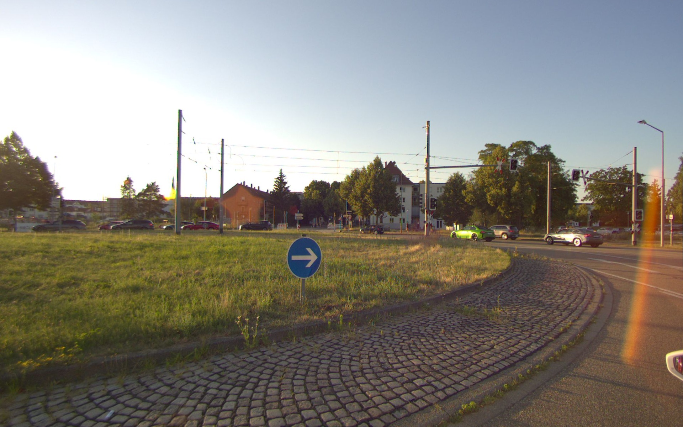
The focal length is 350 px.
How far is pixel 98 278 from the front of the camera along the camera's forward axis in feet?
20.1

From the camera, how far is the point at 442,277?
298 inches

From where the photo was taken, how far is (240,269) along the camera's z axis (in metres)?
7.37

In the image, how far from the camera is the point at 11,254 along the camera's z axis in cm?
928

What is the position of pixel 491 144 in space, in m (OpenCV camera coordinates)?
(21.93, -10.26, 52.27)

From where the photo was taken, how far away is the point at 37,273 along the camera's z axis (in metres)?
6.64

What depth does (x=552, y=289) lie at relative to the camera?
7.17 m

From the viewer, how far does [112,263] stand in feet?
26.6

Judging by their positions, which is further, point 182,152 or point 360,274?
point 182,152

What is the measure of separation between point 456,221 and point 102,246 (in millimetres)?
59231

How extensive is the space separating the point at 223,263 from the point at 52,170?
58.7m

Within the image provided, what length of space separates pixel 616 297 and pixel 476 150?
170ft

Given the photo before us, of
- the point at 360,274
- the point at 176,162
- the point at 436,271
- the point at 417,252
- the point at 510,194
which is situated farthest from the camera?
the point at 510,194

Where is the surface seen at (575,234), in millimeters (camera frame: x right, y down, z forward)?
(18358, 1416, 27743)

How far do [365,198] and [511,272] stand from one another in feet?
159

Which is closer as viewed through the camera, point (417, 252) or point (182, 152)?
point (417, 252)

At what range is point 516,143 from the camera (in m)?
50.7

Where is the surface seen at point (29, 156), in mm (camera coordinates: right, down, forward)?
(-50720, -9314, 56507)

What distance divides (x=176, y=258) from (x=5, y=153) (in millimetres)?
68571

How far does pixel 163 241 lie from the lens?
1324cm

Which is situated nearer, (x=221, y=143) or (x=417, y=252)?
(x=417, y=252)

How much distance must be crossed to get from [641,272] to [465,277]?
7.07 metres

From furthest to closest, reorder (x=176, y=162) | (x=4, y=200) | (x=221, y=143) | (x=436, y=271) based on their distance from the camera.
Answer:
(x=4, y=200)
(x=221, y=143)
(x=176, y=162)
(x=436, y=271)
